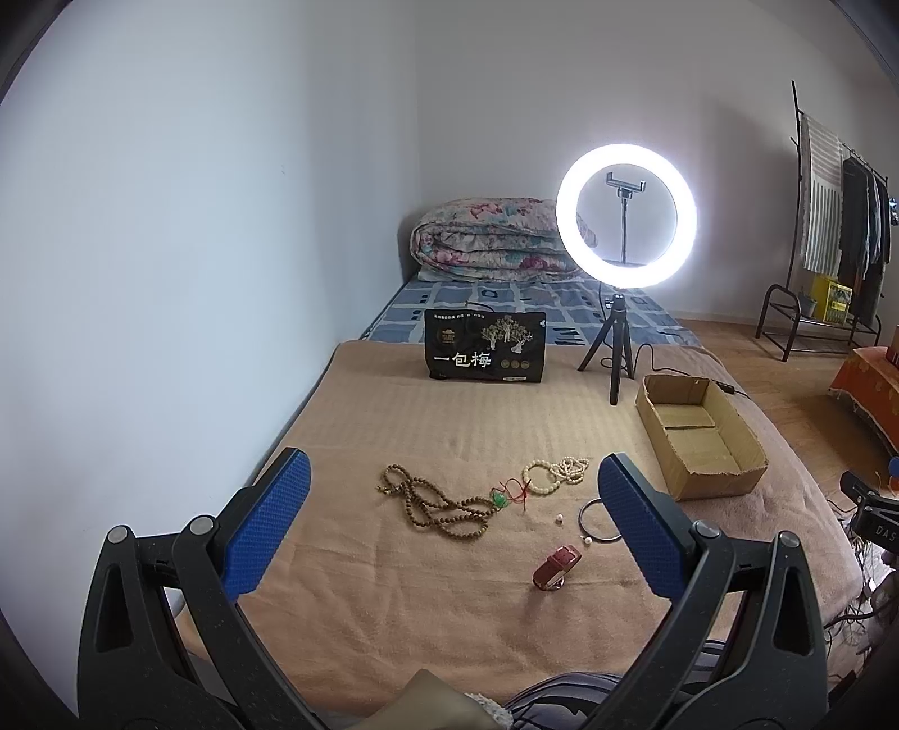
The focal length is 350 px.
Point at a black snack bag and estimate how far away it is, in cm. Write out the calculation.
Position in the image: (485, 346)
Edge pixels: (424, 344), (545, 348)
Size in pixels = √((545 - 424)² + (348 - 344)²) = 121 px
Physical size ≈ 23.6 cm
Distance = focal length × physical size / size in pixels = 350 × 23.6 / 121 = 68.3 cm
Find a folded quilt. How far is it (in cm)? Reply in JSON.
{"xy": [489, 239], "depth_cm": 129.9}
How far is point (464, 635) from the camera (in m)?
0.264
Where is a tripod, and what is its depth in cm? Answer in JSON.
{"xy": [617, 329], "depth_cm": 60.3}
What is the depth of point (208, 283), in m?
0.374
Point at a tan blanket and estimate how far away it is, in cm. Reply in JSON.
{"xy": [393, 589], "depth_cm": 31.5}
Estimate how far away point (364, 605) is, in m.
0.294
